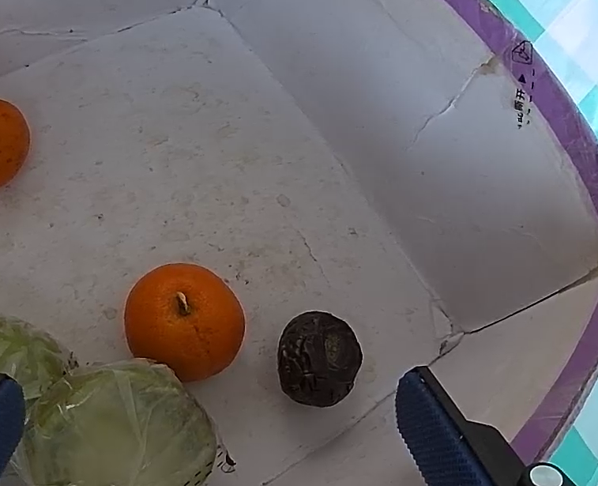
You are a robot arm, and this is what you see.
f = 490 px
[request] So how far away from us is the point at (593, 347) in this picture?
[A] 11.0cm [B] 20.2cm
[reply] [A]
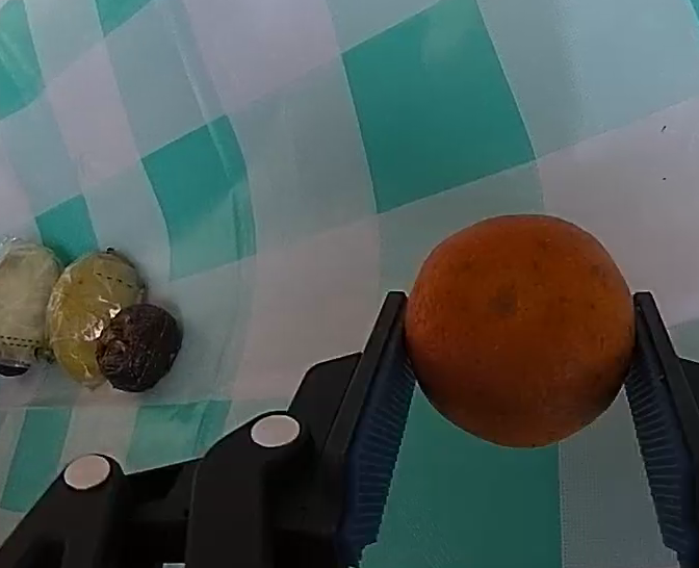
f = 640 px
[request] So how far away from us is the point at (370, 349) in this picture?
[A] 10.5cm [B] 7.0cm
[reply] [A]
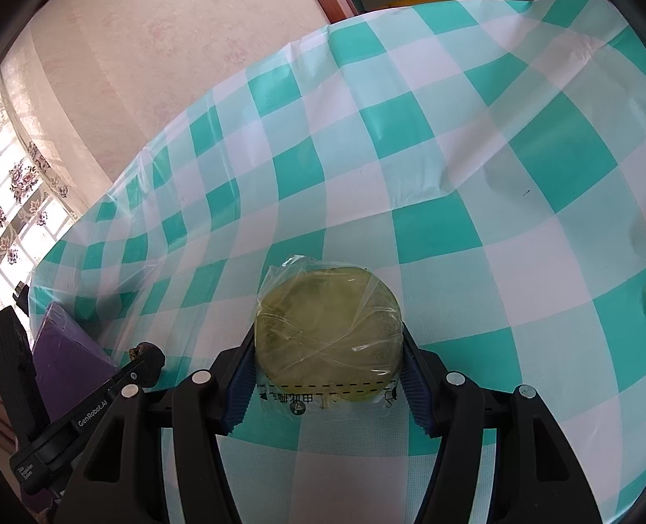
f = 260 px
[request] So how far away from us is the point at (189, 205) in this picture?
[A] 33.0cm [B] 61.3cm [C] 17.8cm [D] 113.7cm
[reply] [A]
